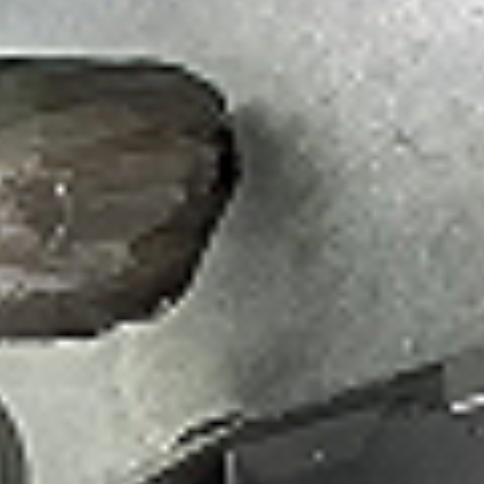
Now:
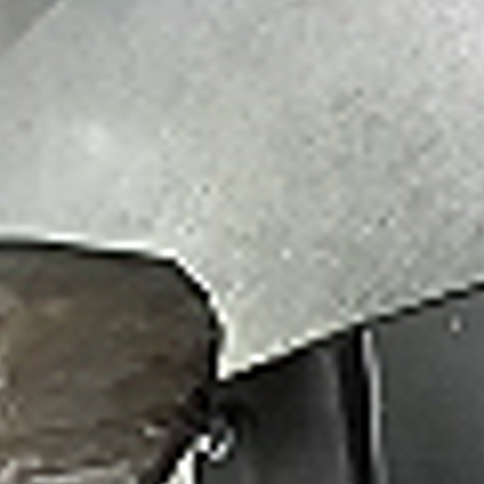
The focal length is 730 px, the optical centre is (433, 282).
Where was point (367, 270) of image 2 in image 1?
[260, 334]
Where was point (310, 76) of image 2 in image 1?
hidden
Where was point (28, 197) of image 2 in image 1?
out of view
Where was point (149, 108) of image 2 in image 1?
hidden
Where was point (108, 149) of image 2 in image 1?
out of view
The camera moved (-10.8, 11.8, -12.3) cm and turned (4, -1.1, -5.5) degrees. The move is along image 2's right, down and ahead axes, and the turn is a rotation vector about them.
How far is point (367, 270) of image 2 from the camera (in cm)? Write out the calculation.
Same point in image 1: (260, 334)
Lens distortion: small
Corrected for the turn = (260, 334) rotated by (-4, 1.1, 5.5) degrees = (267, 369)
Parallax in x = 267 - 367 = -100 px
Pixels from centre = 267 - 433 = -166 px
Depth = (focal length · move right - pixels from centre · move ahead) / parallax = (730 · (-10.8) - (-166) · (-12.3)) / (-100) = (-7884 - 2041.8) / (-100) = -9925.8 / (-100) = 99.3 cm
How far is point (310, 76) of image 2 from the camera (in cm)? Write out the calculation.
Same point in image 1: hidden, so can't triangulate
Depth by eye ≈ 102.8 cm
